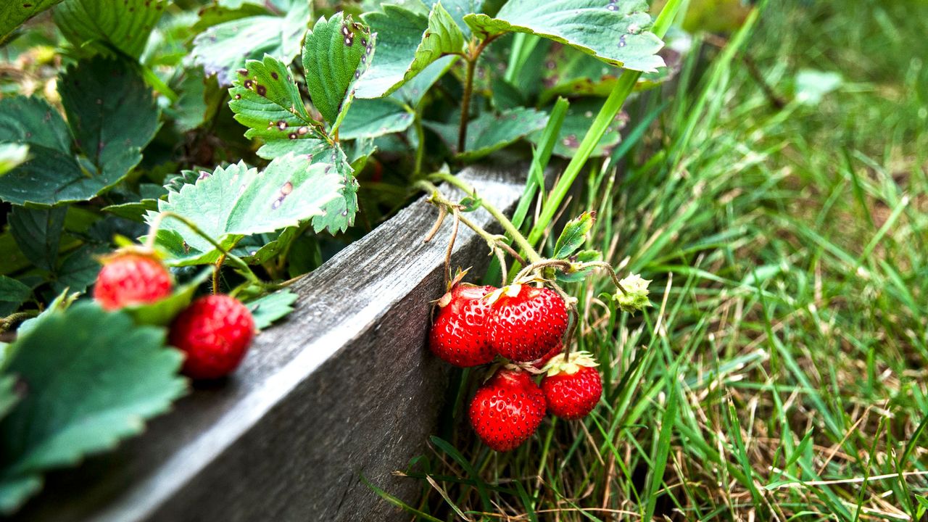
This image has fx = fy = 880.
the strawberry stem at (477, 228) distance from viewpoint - 29 centimeters.
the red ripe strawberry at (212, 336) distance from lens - 21 centimeters.
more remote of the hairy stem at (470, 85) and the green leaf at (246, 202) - The hairy stem.
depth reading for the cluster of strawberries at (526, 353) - 27 centimeters.
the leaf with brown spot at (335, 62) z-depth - 29 centimeters.
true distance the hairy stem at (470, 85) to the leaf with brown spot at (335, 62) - 8 centimeters.
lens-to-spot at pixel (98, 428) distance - 19 centimeters.
